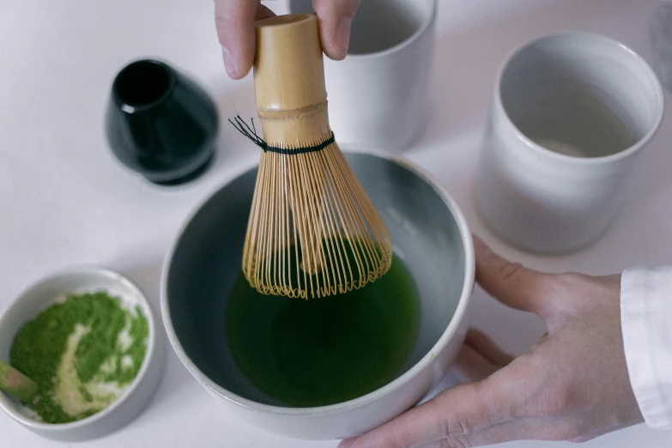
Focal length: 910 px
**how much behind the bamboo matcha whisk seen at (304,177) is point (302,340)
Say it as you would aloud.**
Six centimetres

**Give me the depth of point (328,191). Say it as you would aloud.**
Thirty-four centimetres

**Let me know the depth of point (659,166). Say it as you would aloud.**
Forty-three centimetres

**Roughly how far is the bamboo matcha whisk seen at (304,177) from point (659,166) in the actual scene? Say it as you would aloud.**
Nineteen centimetres

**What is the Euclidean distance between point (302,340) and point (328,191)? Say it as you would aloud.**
Eight centimetres

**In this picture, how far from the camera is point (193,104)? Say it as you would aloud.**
Forty-one centimetres

